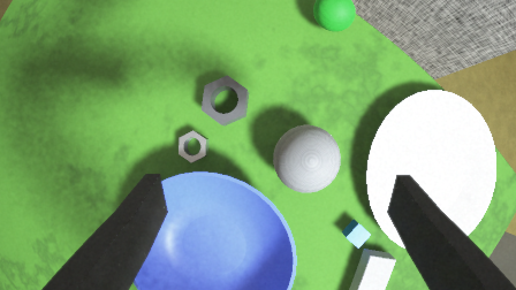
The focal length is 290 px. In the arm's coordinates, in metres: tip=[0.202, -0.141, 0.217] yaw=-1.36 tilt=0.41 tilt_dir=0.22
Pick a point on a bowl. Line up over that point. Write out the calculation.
Bowl: at (218, 256)
Spot straight below the gripper: (274, 167)
Error right in the picture ≈ -0.054 m
Error up in the picture ≈ -0.088 m
Picture right, in the arm's axes = (cos(yaw), sin(yaw)) = (cos(-1.36), sin(-1.36)) = (0.209, -0.978)
Picture up, in the arm's axes = (-sin(yaw), cos(yaw)) = (0.978, 0.209)
Move = error right · picture right + error up · picture up = -0.054 · (0.209, -0.978) + (-0.088) · (0.978, 0.209) = (-0.097, 0.034) m
New position = tip + move = (0.202, -0.141) + (-0.097, 0.034) = (0.105, -0.107) m
Length of the move = √((-0.097)² + 0.034²) = 0.103 m
Lined up already (within 0.02 m)? 0.103 ≥ 0.02, so no
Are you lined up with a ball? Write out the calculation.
Ball: at (306, 159)
Spot straight below the gripper: (274, 167)
Error right in the picture ≈ 0.024 m
Error up in the picture ≈ 0.011 m
Picture right, in the arm's axes = (cos(yaw), sin(yaw)) = (cos(-1.36), sin(-1.36)) = (0.209, -0.978)
Picture up, in the arm's axes = (-sin(yaw), cos(yaw)) = (0.978, 0.209)
Move = error right · picture right + error up · picture up = 0.024 · (0.209, -0.978) + 0.011 · (0.978, 0.209) = (0.016, -0.021) m
New position = tip + move = (0.202, -0.141) + (0.016, -0.021) = (0.218, -0.162) m
Length of the move = √(0.016² + (-0.021)²) = 0.026 m
Lined up (within 0.02 m)? 0.026 ≥ 0.02, so no
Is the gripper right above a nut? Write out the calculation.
Nut: at (186, 150)
Spot straight below the gripper: (274, 167)
Error right in the picture ≈ -0.082 m
Error up in the picture ≈ 0.017 m
Picture right, in the arm's axes = (cos(yaw), sin(yaw)) = (cos(-1.36), sin(-1.36)) = (0.209, -0.978)
Picture up, in the arm's axes = (-sin(yaw), cos(yaw)) = (0.978, 0.209)
Move = error right · picture right + error up · picture up = -0.082 · (0.209, -0.978) + 0.017 · (0.978, 0.209) = (-0.001, 0.084) m
New position = tip + move = (0.202, -0.141) + (-0.001, 0.084) = (0.201, -0.057) m
Length of the move = √((-0.001)² + 0.084²) = 0.084 m
Lined up (within 0.02 m)? 0.084 ≥ 0.02, so no
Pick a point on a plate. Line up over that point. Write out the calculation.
Plate: at (434, 158)
Spot straight below the gripper: (274, 167)
Error right in the picture ≈ 0.167 m
Error up in the picture ≈ 0.010 m
Picture right, in the arm's axes = (cos(yaw), sin(yaw)) = (cos(-1.36), sin(-1.36)) = (0.209, -0.978)
Picture up, in the arm's axes = (-sin(yaw), cos(yaw)) = (0.978, 0.209)
Move = error right · picture right + error up · picture up = 0.167 · (0.209, -0.978) + 0.010 · (0.978, 0.209) = (0.045, -0.161) m
New position = tip + move = (0.202, -0.141) + (0.045, -0.161) = (0.247, -0.302) m
Length of the move = √(0.045² + (-0.161)²) = 0.167 m
Lined up already (within 0.02 m)? 0.167 ≥ 0.02, so no
